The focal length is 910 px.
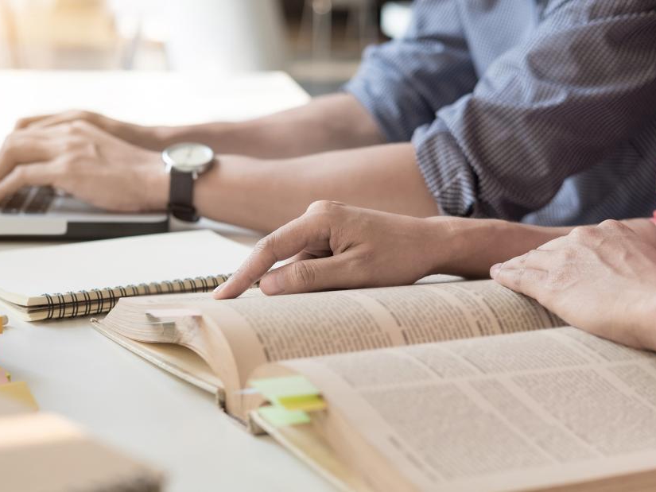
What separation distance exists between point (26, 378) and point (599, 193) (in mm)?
768

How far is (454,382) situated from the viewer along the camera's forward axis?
485mm

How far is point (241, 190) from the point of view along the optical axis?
975 millimetres

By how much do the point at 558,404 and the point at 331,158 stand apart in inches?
22.8

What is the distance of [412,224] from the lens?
2.45 feet

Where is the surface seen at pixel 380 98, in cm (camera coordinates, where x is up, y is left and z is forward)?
(22, -8, 136)

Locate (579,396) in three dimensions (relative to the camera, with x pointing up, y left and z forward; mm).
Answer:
(-80, -134, 493)

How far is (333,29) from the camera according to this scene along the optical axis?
7.99 metres

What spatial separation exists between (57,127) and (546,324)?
67cm

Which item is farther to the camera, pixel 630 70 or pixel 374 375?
pixel 630 70

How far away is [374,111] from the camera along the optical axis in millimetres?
1354

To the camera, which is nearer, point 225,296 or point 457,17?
point 225,296

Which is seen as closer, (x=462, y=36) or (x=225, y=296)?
(x=225, y=296)

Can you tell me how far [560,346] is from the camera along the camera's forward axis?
1.82ft

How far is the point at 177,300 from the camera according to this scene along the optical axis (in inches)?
24.2

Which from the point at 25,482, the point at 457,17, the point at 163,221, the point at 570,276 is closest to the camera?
the point at 25,482

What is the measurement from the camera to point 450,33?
4.49ft

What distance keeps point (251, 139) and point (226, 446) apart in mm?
797

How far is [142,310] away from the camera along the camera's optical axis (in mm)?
617

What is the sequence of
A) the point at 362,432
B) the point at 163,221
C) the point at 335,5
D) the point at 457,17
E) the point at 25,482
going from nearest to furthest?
the point at 25,482, the point at 362,432, the point at 163,221, the point at 457,17, the point at 335,5

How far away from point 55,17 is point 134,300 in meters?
6.78

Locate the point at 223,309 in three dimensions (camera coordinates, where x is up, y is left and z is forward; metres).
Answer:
(-0.04, 0.07, 0.56)

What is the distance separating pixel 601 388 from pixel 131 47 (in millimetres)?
3313
